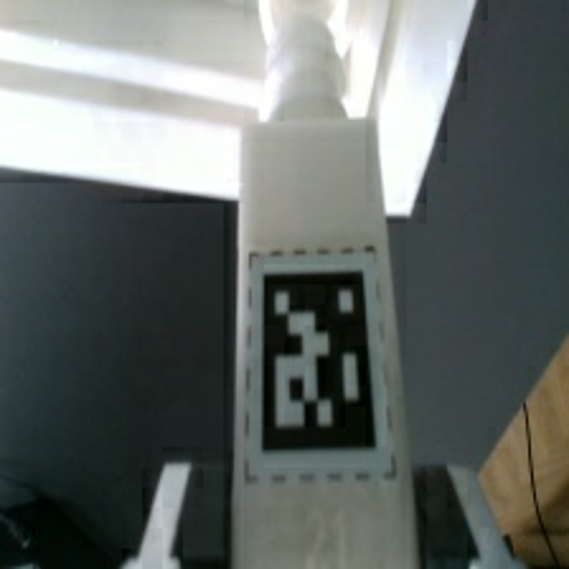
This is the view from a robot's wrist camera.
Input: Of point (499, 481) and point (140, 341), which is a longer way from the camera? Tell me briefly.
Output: Point (499, 481) is the more distant one.
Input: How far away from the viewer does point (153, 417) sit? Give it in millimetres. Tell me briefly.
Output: 284 mm.
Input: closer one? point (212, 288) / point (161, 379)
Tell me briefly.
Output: point (212, 288)
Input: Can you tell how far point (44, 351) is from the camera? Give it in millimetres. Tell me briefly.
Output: It's about 246 mm away.
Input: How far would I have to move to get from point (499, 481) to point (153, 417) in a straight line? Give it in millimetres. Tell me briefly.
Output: 2106 mm
